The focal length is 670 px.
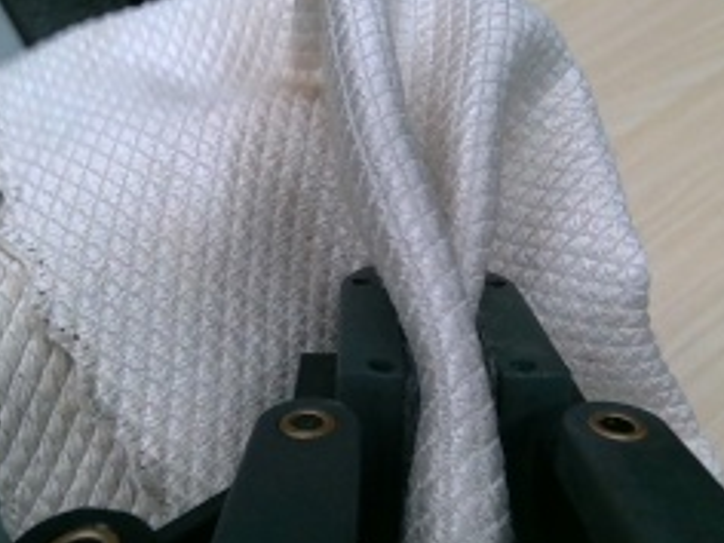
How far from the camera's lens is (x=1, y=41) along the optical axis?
1294 mm

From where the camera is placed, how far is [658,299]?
0.328 meters

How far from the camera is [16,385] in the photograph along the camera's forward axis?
12.5cm

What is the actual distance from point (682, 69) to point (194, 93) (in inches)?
13.17

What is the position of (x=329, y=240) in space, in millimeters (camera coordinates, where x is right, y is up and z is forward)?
(-7, 6, 137)

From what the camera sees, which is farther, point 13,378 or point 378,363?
point 13,378

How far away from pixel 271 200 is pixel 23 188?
0.049 m

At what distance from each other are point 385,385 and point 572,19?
0.393 metres

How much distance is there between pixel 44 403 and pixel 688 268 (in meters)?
0.308

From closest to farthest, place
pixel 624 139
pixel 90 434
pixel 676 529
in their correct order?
pixel 676 529
pixel 90 434
pixel 624 139

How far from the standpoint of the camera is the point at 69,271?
12.6 cm

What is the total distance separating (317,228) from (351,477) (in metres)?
0.079

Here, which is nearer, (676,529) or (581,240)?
(676,529)

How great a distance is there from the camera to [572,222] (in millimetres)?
142

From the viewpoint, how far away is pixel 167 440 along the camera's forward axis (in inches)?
4.78

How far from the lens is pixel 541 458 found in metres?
0.079

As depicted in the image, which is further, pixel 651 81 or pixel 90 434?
pixel 651 81

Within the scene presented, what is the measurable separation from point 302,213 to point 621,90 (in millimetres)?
310

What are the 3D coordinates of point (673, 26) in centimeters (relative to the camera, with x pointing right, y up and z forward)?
(18.8, 14.8, 40.3)

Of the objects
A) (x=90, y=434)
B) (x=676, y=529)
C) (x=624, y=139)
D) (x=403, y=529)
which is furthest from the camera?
(x=624, y=139)

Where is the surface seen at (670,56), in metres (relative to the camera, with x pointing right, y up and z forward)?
(0.182, 0.126, 0.394)

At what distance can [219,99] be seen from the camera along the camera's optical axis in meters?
0.151

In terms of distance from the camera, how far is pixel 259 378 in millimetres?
130
